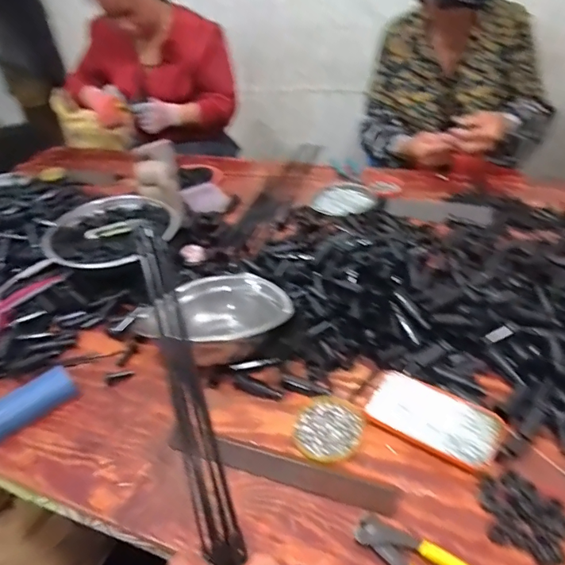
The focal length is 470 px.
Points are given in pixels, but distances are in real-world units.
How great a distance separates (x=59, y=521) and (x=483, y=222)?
1027 millimetres

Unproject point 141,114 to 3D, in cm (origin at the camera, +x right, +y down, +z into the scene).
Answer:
(-41.9, -49.9, 140.5)

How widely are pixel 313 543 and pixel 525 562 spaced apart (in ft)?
0.639

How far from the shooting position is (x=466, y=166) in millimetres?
1255

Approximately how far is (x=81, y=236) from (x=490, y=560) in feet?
2.579

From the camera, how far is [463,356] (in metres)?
0.613

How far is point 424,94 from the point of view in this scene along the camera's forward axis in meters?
1.262

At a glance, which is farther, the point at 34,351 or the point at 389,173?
the point at 389,173

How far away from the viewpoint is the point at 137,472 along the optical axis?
55.3 centimetres

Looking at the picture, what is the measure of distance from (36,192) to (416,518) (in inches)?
44.25

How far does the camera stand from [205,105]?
1.499 metres

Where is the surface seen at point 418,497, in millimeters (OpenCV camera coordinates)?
(141, 223, 489)

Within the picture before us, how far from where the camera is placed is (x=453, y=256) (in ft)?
2.605

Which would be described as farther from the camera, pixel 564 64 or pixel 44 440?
pixel 564 64

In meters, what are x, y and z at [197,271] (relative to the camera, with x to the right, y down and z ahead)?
(-0.151, -0.019, 0.844)

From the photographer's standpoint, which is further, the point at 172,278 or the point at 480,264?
the point at 172,278

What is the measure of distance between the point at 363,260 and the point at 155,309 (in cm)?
33.0

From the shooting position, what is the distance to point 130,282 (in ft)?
2.673

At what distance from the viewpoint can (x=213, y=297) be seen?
0.725 metres

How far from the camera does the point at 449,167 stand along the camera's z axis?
1.257 metres

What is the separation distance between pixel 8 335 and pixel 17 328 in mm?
16

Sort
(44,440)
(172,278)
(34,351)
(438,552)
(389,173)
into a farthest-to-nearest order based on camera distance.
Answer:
(389,173)
(172,278)
(34,351)
(44,440)
(438,552)

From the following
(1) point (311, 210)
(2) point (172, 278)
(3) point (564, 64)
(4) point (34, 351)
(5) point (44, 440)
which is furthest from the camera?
(3) point (564, 64)
